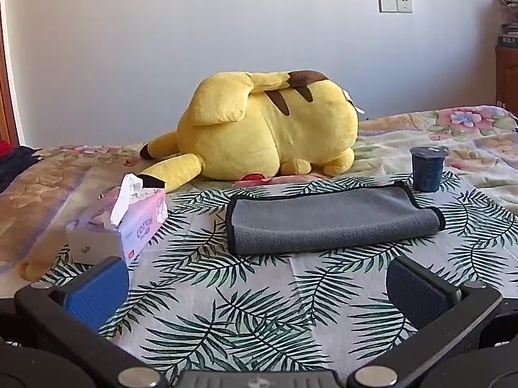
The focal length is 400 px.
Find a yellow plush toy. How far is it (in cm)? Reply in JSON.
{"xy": [243, 123], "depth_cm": 77.3}
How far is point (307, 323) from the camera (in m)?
0.356
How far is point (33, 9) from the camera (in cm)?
158.5
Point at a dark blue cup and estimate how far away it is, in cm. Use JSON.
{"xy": [428, 160], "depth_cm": 61.4}
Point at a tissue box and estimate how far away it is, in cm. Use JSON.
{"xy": [93, 245], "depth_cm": 46.0}
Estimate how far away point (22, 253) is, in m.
0.514
